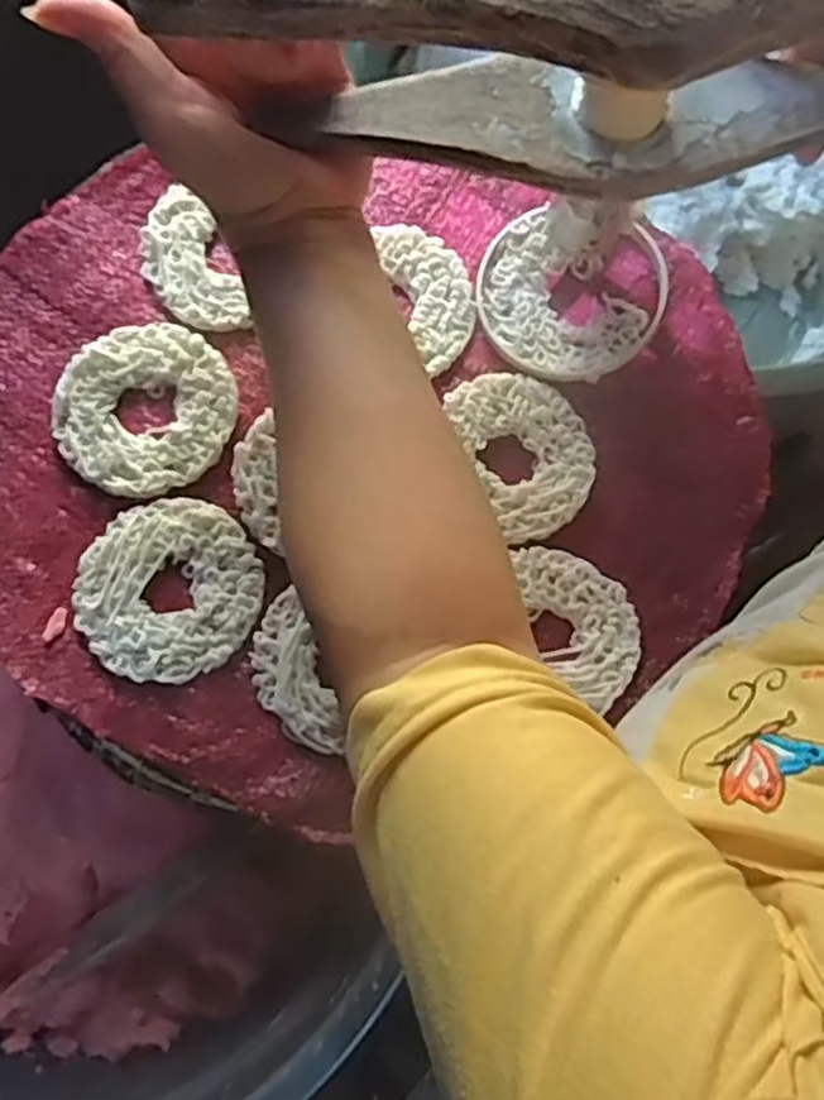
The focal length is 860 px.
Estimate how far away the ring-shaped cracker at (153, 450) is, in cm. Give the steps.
Edge pixels: (50, 413), (238, 413)
Real span ≈ 8.6 cm
Span in pixels = 238 - 50 = 188 px
Depth = focal length × real span / span in pixels = 860 × 8.6 / 188 = 39.3 cm
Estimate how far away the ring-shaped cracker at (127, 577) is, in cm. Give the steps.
Edge pixels: (71, 593), (264, 593)
Real span ≈ 8.4 cm
Span in pixels = 264 - 71 = 193 px
Depth = focal length × real span / span in pixels = 860 × 8.4 / 193 = 37.4 cm
